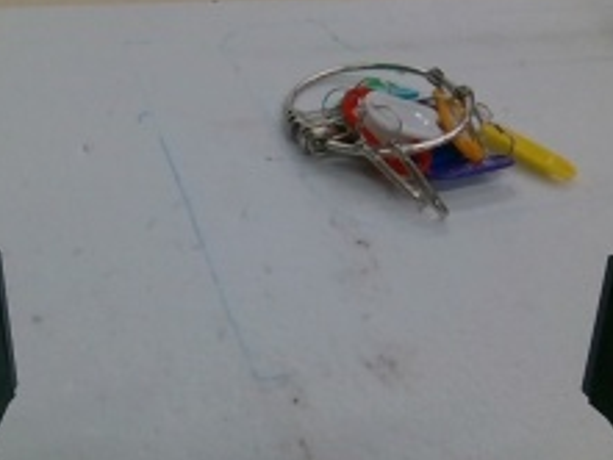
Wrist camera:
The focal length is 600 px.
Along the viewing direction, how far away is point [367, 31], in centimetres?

approx. 37.4 centimetres

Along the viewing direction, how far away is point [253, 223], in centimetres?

approx. 22.9 centimetres

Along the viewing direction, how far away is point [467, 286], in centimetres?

approx. 22.7 centimetres

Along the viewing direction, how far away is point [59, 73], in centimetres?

approx. 27.8 centimetres

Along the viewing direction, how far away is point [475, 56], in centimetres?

approx. 37.4 centimetres

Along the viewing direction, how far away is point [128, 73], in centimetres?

approx. 29.0 centimetres

